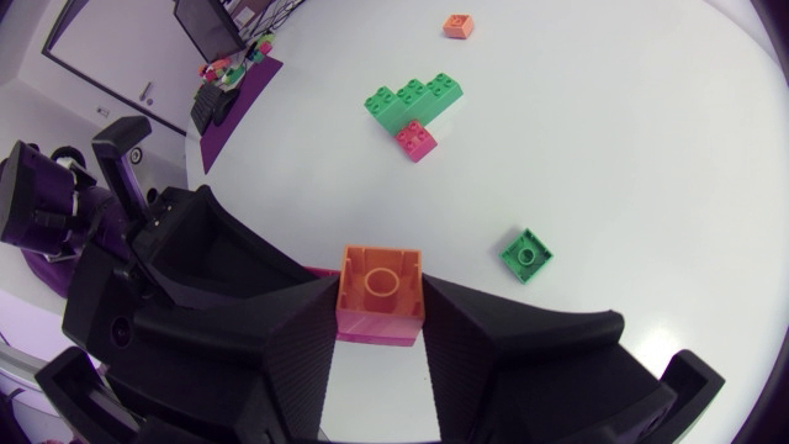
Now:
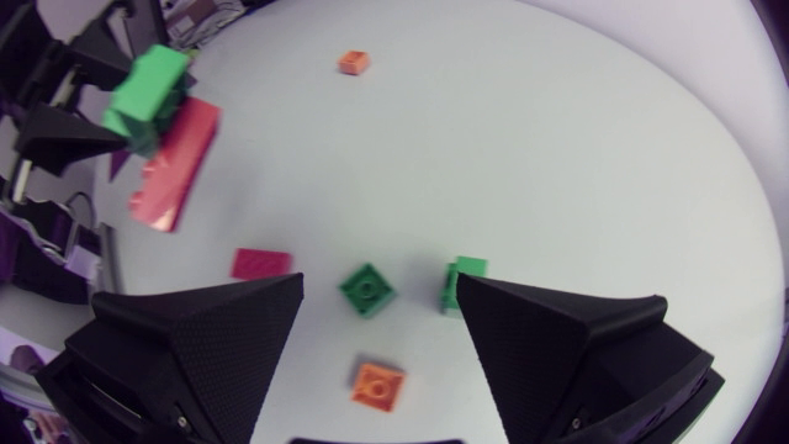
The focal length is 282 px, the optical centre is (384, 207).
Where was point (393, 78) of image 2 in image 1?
[503, 40]
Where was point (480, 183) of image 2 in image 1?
[609, 145]
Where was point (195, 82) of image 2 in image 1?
[281, 65]
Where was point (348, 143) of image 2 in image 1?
[475, 109]
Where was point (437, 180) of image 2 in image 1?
[570, 143]
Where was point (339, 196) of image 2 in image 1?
[478, 163]
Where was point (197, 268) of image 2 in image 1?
[325, 247]
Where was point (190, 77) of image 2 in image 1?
[273, 60]
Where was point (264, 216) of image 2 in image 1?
[398, 188]
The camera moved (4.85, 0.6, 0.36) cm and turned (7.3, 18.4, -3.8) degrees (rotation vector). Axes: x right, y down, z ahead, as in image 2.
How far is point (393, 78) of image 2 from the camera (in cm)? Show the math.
In image 1: (503, 40)
Lens distortion: too large to triangulate
Depth ≈ 34.2 cm
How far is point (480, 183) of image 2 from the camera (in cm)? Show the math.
In image 1: (609, 145)
Lens distortion: too large to triangulate
Depth ≈ 24.8 cm
